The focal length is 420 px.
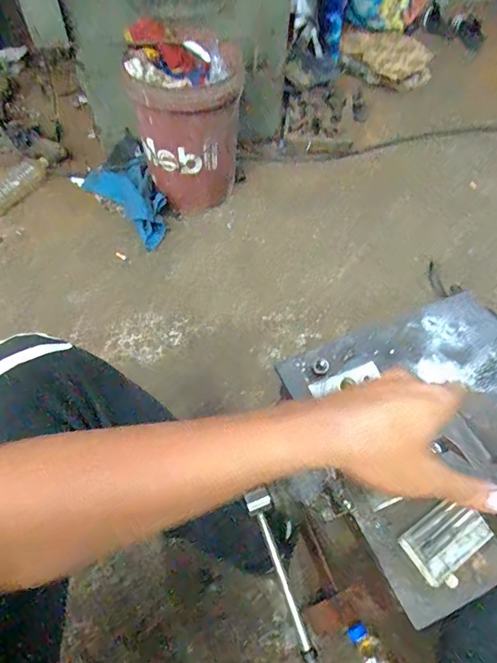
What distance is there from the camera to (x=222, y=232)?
1.279 metres

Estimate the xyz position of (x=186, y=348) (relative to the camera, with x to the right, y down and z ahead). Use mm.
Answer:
(-153, 43, 1046)

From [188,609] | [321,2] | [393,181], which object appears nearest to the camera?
[188,609]

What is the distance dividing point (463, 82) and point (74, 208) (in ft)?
5.240

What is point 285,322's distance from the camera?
1.102m

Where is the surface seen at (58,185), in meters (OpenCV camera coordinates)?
(-0.587, -0.450, 1.299)

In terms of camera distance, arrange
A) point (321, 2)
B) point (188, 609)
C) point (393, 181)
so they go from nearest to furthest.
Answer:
point (188, 609) < point (393, 181) < point (321, 2)

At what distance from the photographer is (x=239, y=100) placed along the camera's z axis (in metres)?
1.073

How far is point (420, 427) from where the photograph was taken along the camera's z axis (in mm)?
264

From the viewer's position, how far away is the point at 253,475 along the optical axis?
0.253m

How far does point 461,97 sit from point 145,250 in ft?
4.592

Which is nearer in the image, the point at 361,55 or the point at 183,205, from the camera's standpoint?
the point at 183,205

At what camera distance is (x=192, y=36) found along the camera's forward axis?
1172mm

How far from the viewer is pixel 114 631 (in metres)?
0.726

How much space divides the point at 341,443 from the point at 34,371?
0.930 feet

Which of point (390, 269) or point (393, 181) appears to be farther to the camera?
point (393, 181)

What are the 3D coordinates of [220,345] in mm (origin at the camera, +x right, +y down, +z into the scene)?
(-70, 36, 1054)

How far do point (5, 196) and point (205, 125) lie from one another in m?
0.620

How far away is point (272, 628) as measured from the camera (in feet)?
2.438

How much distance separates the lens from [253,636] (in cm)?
74.1

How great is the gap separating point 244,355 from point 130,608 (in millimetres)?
571

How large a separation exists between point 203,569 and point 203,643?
114mm
